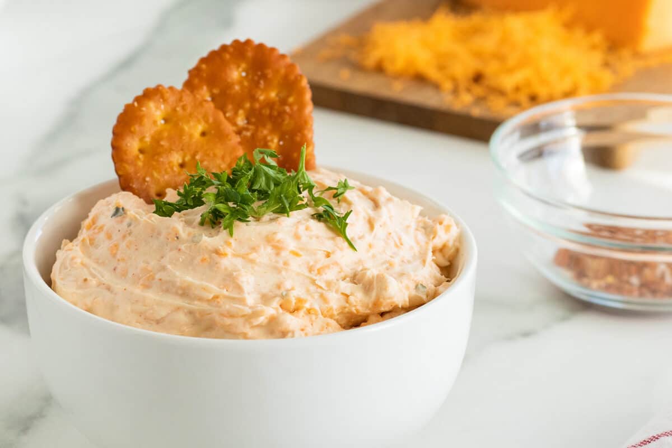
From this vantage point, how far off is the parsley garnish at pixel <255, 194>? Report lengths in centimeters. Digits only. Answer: 36.3
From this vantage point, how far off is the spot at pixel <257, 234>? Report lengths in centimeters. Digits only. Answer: 35.1
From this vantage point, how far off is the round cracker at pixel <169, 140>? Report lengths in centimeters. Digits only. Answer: 39.3
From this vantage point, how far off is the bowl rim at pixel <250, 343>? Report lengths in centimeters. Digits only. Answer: 31.9
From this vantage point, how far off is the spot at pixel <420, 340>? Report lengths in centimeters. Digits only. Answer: 33.8
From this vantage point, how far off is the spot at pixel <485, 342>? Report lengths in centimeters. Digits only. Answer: 44.5
